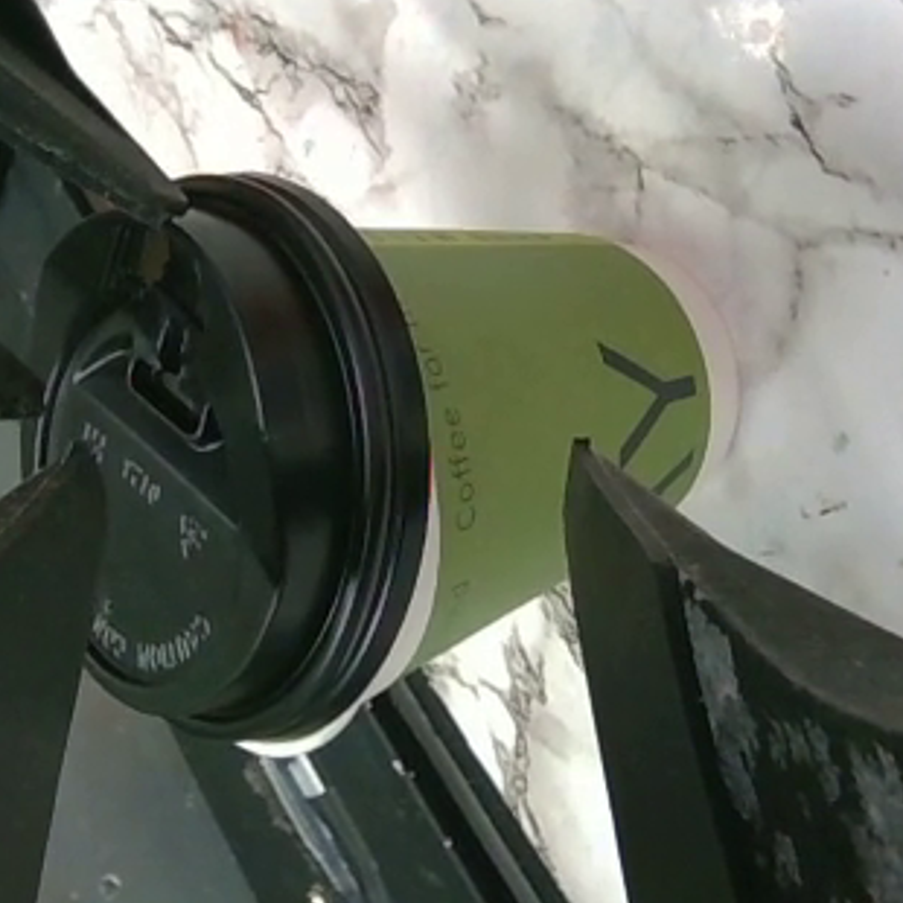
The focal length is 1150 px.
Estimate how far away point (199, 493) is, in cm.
16.3
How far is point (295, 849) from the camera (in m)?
0.397
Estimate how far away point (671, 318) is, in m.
0.221
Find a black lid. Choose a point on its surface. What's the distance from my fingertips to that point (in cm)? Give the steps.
Where the fingertips would meet: pixel (331, 486), depth ~ 14.9 cm
Black lid: pixel (237, 374), depth ~ 15.4 cm
Ahead = object depth - fingertip depth = 15.4 - 14.9 = 0.5 cm
Right of the fingertips ~ -1.3 cm
Down from the fingertips ~ -1.4 cm
Straight-line distance = sqrt(ahead**2 + right**2 + down**2) = sqrt(0.5**2 + (-1.3)**2 + (-1.4)**2) = 2.0 cm
